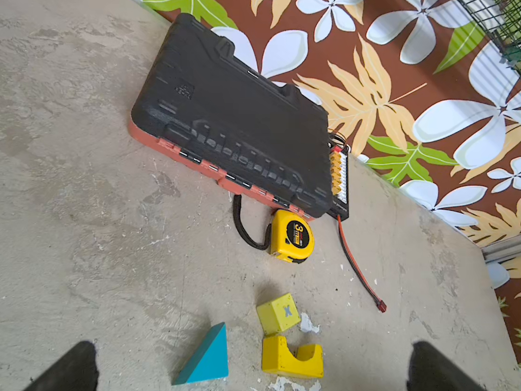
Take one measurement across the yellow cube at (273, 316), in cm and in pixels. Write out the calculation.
Real size ~ 3.9 cm
Edge pixels: (261, 322), (295, 308)
Apparent size = sqrt((295 - 261)**2 + (322 - 308)**2) = 37 px
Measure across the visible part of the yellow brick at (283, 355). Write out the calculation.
Real size ~ 6.4 cm
Edge pixels: (262, 352), (322, 361)
Apparent size = sqrt((322 - 262)**2 + (361 - 352)**2) = 61 px
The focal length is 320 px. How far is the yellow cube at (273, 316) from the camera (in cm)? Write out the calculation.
Distance = focal length * real size / apparent size = 320 * 3.9 / 37 = 33.7 cm
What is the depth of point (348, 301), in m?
0.433
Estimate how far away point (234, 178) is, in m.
0.371
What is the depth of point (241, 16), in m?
0.495
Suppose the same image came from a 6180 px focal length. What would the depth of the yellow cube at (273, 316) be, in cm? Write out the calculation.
Distance = focal length * real size / apparent size = 6180 * 3.9 / 37 = 651.4 cm
